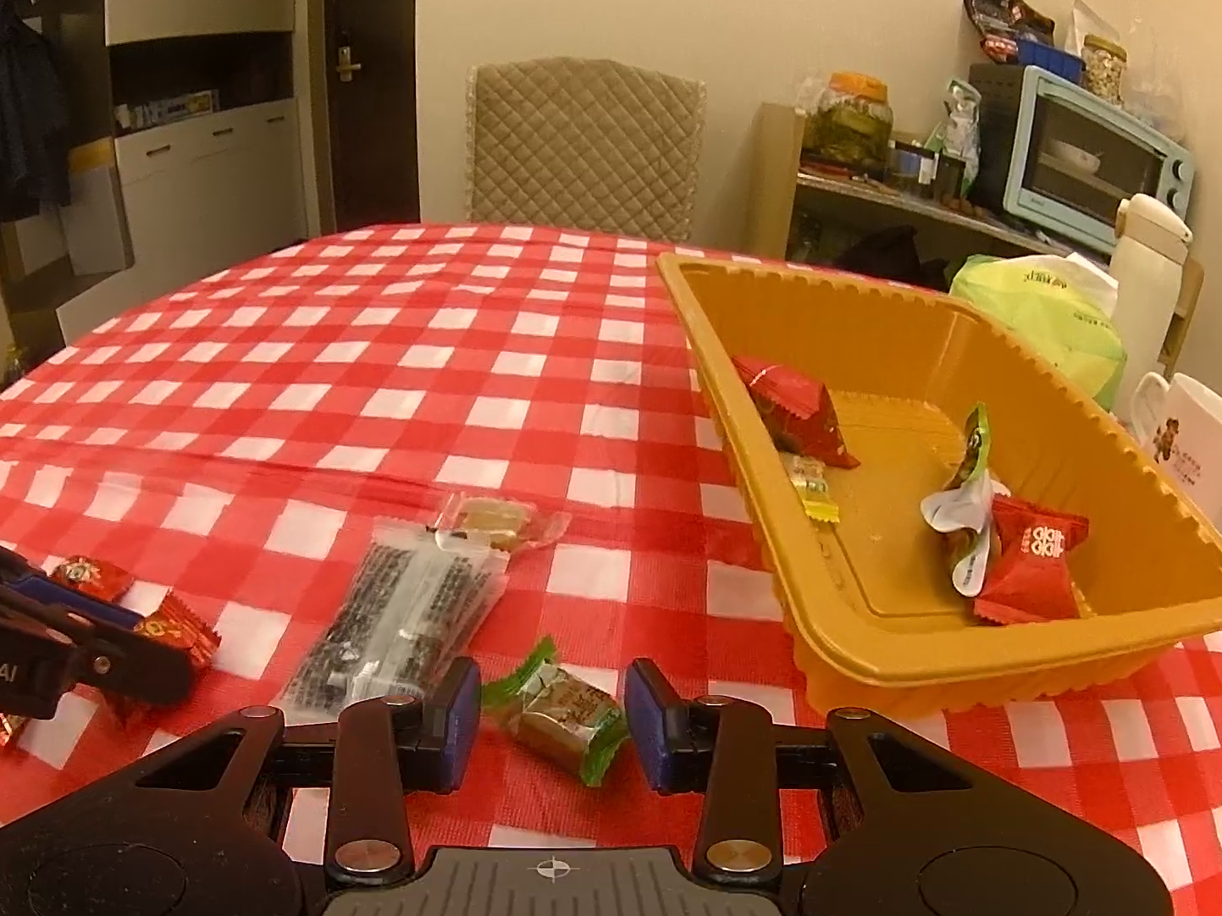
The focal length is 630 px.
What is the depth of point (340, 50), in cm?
234.5
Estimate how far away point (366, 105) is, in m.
2.525
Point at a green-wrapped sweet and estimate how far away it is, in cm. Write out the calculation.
Location: (561, 711)
Opposite edges: (531, 750), (590, 684)
Size in the image = √((590 - 531)² + (750 - 684)²) = 89 px
Physical size ≈ 2.5 cm
Distance = focal length · physical size / size in the image = 630 · 2.5 / 89 = 17.7 cm
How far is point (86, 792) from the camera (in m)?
0.056
